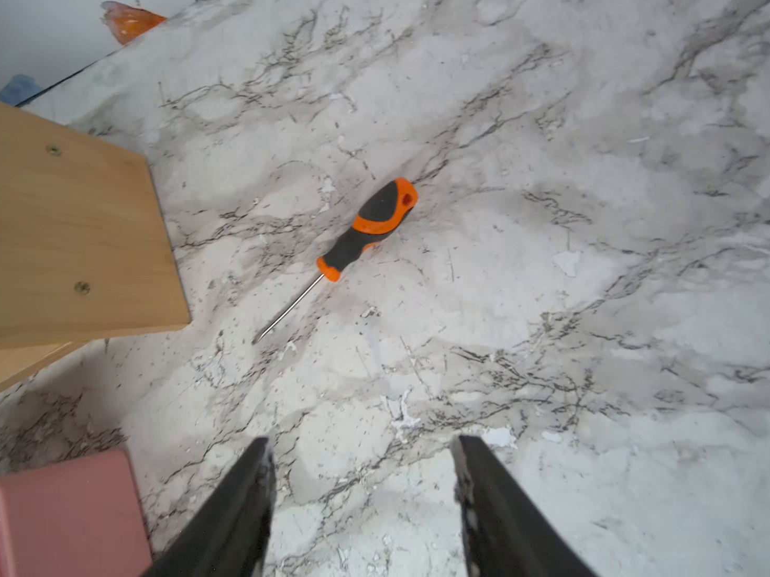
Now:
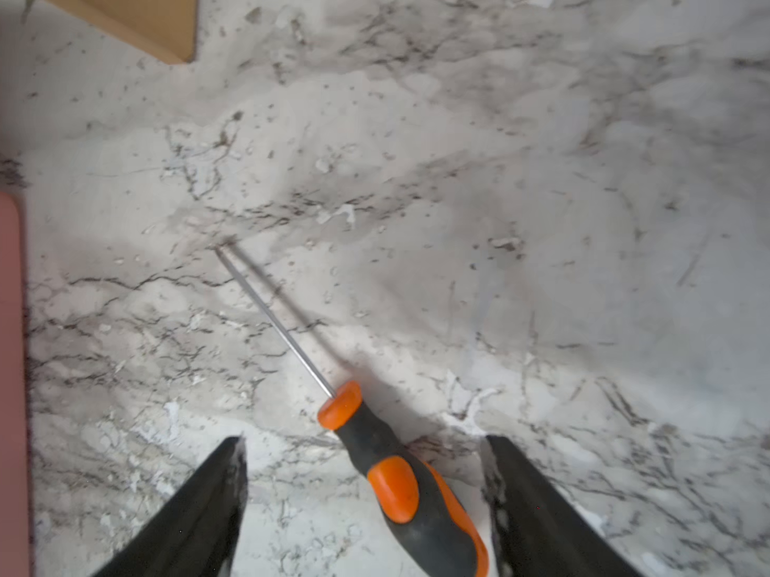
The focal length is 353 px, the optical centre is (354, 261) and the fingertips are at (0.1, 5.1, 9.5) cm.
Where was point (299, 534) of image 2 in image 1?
[357, 568]
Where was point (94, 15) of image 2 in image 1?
[136, 330]
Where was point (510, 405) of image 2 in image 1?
[420, 393]
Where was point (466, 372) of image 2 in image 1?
[389, 390]
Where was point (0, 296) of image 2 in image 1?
[129, 513]
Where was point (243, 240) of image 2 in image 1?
[247, 394]
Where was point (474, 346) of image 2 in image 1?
[384, 373]
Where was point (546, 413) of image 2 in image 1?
[439, 385]
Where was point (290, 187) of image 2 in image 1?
[259, 351]
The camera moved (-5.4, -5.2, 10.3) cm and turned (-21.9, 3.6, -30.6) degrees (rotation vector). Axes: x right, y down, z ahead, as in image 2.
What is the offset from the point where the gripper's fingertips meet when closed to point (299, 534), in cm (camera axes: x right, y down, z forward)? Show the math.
In image 1: (357, 568)
Lens distortion: small
With the camera's turn undone = (357, 568) rotated by (21.9, -3.6, 30.6) degrees = (240, 354)
Shift in y = 354 - 534 = -180 px
Pixels from centre = 354 - 261 = 93 px
Depth = (focal length * move down - pixels from centre * move ahead) / shift = (353 * (-5.2) - 93 * 10.3) / (-180) = (-1835.6 - 957.9) / (-180) = -2793.5 / (-180) = 15.5 cm
Right of the camera: about -2.5 cm
Down from the camera: about 11.2 cm
Offset = (right, down, depth) - fingertips = (-2.5, 11.2, 15.5) - (0.1, 5.1, 9.5) = (-2.6, 6.1, 6.0) cm
Between the fingers? no
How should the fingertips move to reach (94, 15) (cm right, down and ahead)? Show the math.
In image 1: (136, 330)
Lens distortion: small, but non-square pixels can throw off triangulation
Estimated depth: about 10.7 cm
Right of the camera: about -8.0 cm
Down from the camera: about -7.0 cm
Offset = (right, down, depth) - fingertips = (-8.0, -7.0, 10.7) - (0.1, 5.1, 9.5) = (-8.1, -12.1, 1.2) cm
Between the fingers? no
